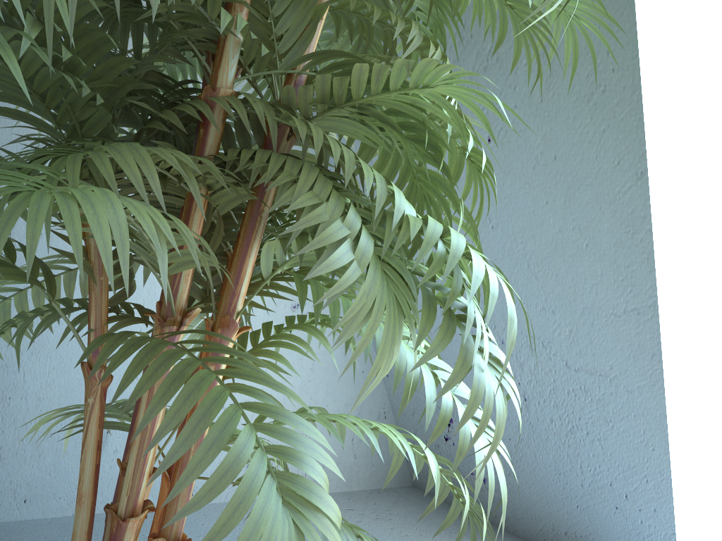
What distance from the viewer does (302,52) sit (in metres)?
0.71

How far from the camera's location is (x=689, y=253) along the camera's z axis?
1.62 metres

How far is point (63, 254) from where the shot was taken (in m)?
0.67

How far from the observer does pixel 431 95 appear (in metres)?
0.68

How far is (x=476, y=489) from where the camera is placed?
59 centimetres

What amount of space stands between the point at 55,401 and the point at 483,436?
139cm

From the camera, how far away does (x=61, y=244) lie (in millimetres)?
1622

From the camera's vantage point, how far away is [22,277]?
617mm

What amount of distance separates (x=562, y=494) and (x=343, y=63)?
1.82 meters

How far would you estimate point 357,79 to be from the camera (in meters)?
0.65

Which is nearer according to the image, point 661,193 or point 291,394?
point 291,394

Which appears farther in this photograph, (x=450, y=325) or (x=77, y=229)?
(x=450, y=325)

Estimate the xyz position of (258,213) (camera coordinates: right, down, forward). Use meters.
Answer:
(-0.12, -0.06, 0.71)

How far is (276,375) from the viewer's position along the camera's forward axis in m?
2.15

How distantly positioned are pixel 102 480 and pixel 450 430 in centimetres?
122

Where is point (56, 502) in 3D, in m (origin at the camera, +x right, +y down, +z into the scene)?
(-0.82, 0.63, 1.69)

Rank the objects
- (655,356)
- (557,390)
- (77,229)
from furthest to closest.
(557,390) → (655,356) → (77,229)

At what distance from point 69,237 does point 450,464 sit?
0.59 m

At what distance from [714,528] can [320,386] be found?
4.61 feet

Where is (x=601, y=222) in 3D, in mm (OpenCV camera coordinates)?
(587, -116, 1525)

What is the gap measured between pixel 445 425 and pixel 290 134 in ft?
1.24

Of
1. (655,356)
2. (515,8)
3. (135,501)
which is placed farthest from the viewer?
(655,356)

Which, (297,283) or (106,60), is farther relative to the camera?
(297,283)
